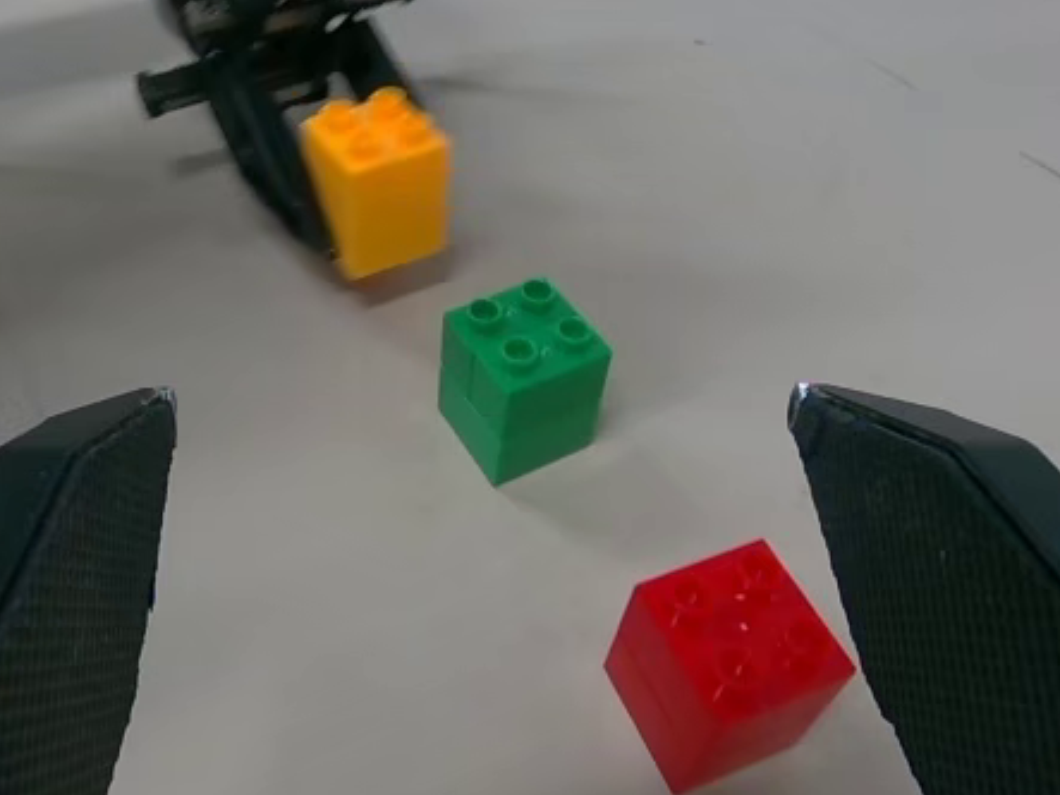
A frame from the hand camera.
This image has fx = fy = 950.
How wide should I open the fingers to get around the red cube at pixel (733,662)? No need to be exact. 43mm
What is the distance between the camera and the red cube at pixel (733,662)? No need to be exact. 173mm
